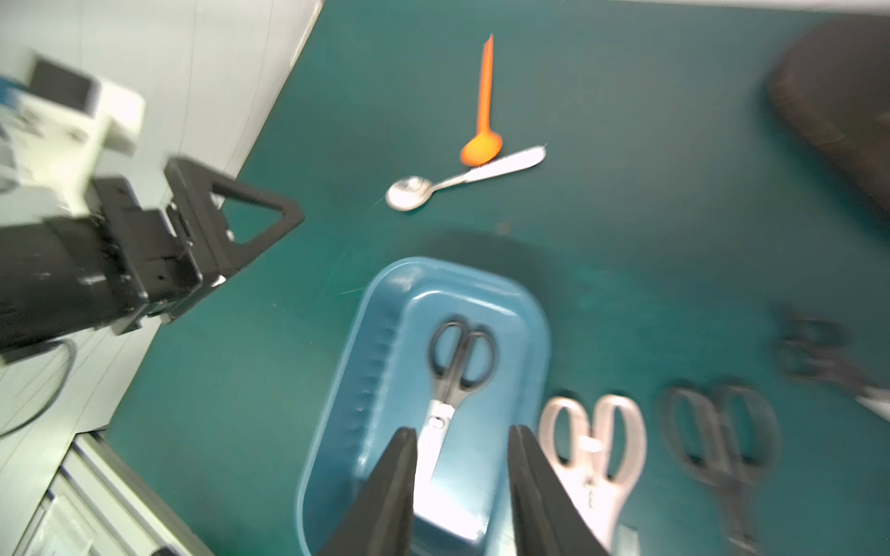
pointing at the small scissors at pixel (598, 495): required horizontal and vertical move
12.4 cm right and 17.8 cm down
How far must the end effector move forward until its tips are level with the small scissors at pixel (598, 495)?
9.3 cm
